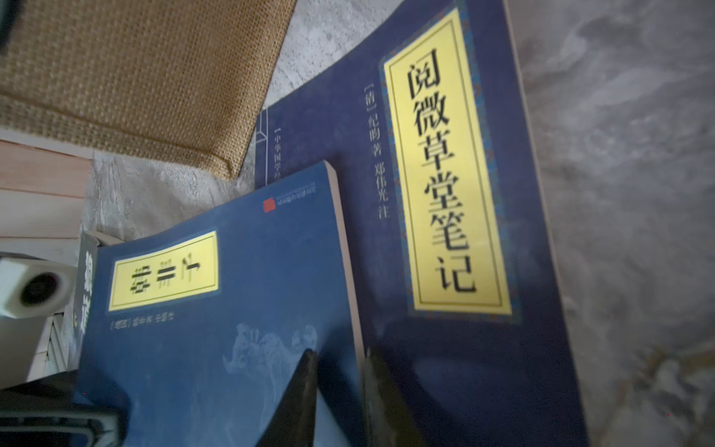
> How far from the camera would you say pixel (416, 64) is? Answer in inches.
3.9
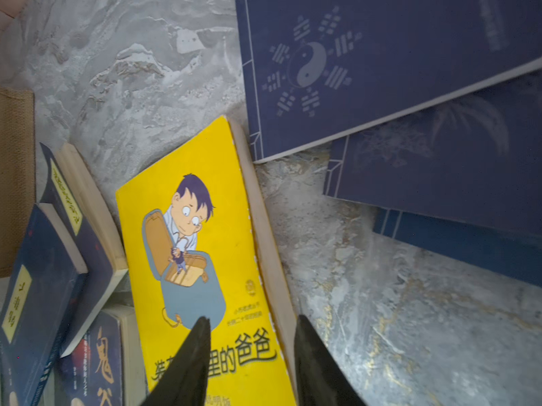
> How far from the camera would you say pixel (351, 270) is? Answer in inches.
5.6
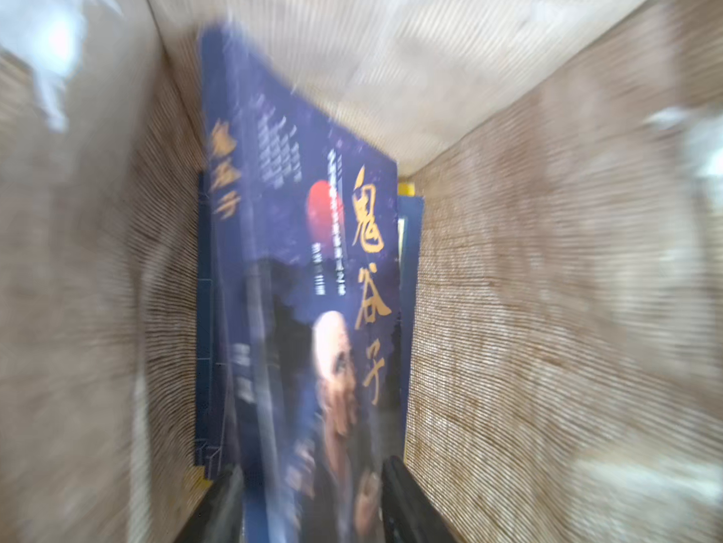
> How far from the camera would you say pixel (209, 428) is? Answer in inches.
8.0
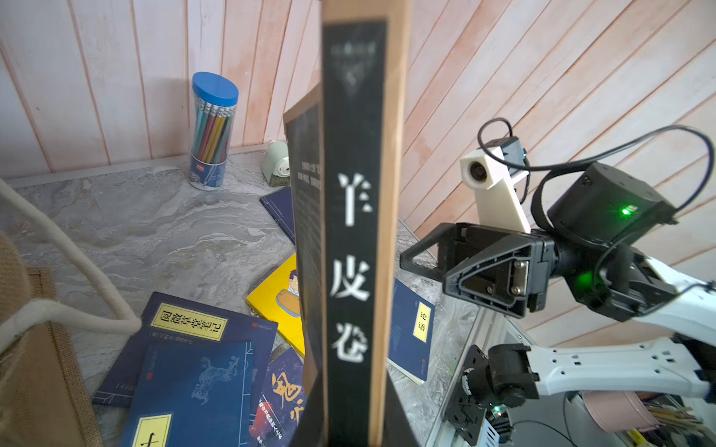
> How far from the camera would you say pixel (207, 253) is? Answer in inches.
17.6
